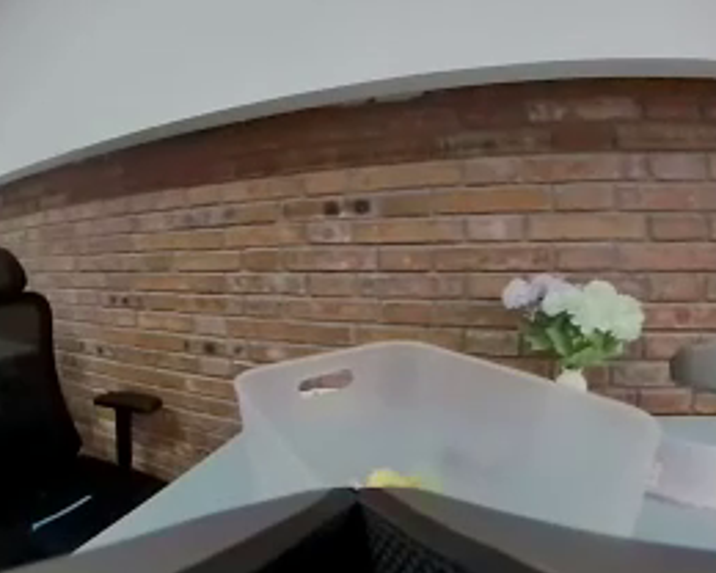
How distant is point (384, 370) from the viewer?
1.773 ft

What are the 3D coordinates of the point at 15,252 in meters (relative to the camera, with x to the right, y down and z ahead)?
(-1.397, -0.142, 1.379)

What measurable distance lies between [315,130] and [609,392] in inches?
33.04

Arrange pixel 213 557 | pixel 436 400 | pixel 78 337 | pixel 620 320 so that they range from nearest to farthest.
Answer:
pixel 213 557 → pixel 436 400 → pixel 620 320 → pixel 78 337

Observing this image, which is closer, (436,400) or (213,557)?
(213,557)

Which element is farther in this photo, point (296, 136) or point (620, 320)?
point (296, 136)

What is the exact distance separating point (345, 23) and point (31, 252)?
4.684 feet

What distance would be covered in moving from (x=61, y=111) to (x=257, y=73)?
0.726m

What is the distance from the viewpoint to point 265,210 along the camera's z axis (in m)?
0.964

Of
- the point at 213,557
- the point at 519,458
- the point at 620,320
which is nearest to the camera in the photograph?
the point at 213,557

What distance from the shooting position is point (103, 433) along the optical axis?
1.301 m

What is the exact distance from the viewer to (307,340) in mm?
965

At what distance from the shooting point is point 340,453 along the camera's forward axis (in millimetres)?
523

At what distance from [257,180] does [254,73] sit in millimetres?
256

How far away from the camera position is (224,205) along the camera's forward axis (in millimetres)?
1000

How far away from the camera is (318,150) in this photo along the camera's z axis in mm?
900

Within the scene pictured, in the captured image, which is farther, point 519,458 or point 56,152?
point 56,152

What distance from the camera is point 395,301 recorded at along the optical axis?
0.885 m

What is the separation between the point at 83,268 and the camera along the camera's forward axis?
1.218m

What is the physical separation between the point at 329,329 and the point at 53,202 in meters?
1.136

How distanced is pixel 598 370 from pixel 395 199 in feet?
1.782

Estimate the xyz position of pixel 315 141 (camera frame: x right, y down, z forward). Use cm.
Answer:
(-9.4, -32.8, 90.0)

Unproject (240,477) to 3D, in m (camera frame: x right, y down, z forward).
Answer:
(-0.182, 0.304, 0.603)
